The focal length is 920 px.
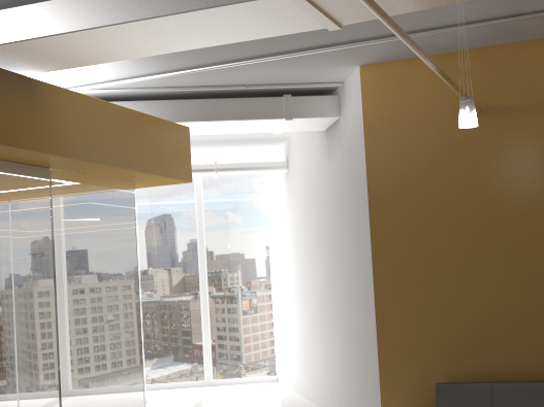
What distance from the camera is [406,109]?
10771 mm

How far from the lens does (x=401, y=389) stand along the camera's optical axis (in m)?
10.6

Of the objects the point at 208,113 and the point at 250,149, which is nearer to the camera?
the point at 208,113

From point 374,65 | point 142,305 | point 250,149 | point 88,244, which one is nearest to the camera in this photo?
point 88,244

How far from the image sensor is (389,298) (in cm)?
1069

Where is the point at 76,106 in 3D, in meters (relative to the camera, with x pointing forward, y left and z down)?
(9.17, 1.95, -0.97)

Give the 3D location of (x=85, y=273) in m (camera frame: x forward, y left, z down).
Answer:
(9.90, 2.03, 0.76)

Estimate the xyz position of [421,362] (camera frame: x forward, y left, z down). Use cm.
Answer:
(1050, -172, 183)

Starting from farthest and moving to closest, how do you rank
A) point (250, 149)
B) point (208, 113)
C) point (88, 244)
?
point (250, 149) → point (208, 113) → point (88, 244)

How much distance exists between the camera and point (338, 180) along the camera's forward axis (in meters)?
12.4

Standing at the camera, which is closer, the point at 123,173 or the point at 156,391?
the point at 123,173

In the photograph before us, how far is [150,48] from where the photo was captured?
7.94 m

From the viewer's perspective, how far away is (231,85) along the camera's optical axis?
11.6m

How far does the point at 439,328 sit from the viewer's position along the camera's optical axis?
1046cm

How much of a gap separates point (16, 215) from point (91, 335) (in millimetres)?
1744

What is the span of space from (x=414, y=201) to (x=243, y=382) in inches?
348

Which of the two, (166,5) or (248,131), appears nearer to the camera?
(166,5)

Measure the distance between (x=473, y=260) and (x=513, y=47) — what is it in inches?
95.1

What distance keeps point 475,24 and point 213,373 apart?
10886 millimetres

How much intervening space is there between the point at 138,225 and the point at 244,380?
3.81 meters

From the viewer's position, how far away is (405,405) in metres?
10.5

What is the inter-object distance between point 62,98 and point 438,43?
13.6 ft

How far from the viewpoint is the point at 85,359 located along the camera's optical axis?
383 inches
